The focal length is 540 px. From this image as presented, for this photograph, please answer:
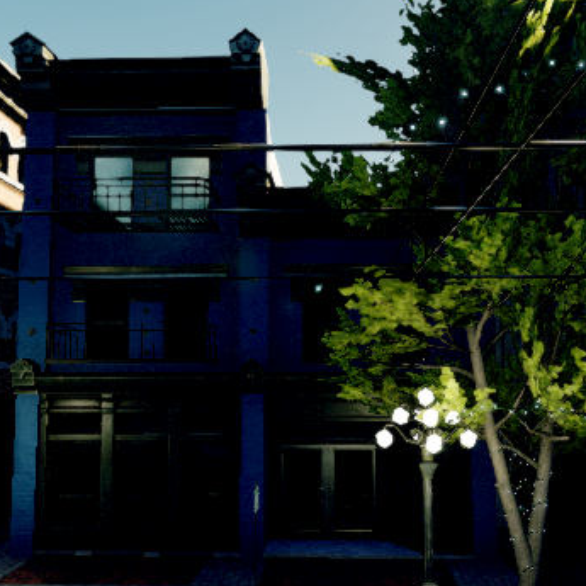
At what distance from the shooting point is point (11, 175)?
15567 mm

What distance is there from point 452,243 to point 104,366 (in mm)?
8788

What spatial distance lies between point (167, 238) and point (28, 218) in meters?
3.18

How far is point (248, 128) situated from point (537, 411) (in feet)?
28.9

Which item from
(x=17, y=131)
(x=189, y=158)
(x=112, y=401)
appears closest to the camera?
(x=112, y=401)

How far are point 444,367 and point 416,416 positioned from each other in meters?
0.84

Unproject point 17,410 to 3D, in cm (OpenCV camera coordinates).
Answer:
(-606, 264, 1216)

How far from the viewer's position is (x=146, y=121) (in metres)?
13.3

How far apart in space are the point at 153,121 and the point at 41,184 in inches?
116

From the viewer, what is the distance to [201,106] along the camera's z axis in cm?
1332

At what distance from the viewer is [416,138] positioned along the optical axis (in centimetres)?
968

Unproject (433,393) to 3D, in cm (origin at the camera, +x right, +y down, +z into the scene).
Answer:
(221, 158, 829)

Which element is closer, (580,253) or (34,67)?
(580,253)

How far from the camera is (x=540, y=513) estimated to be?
326 inches

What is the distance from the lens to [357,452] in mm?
12662

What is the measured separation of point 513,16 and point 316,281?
250 inches

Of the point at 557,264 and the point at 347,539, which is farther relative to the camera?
the point at 347,539

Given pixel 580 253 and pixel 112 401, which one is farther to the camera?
pixel 112 401

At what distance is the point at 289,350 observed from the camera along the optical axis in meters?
12.2

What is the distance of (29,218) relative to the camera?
12.9 m

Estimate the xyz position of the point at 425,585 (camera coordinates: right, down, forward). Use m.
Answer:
(1.95, 4.29, 7.58)

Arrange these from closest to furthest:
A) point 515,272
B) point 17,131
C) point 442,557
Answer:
point 515,272
point 442,557
point 17,131

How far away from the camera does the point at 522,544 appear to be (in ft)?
26.8
